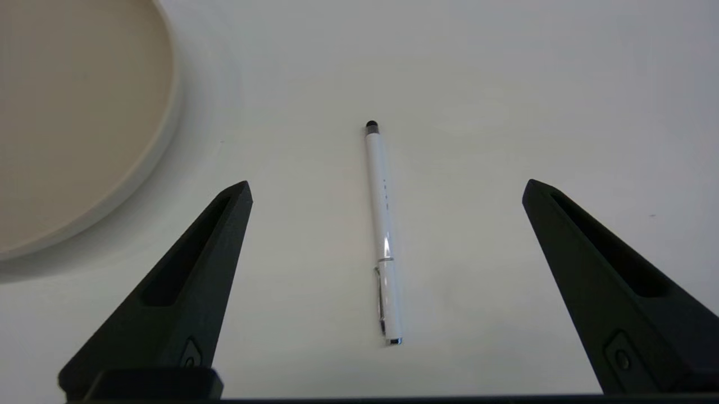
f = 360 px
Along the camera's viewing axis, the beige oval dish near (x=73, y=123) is 9.1 inches out.
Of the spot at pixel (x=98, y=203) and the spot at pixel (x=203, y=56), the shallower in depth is the spot at pixel (x=98, y=203).
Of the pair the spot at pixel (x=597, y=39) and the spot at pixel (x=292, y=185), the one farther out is the spot at pixel (x=597, y=39).
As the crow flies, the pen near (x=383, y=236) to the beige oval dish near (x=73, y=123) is 8.3 inches.
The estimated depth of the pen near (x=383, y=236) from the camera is 8.9 inches.
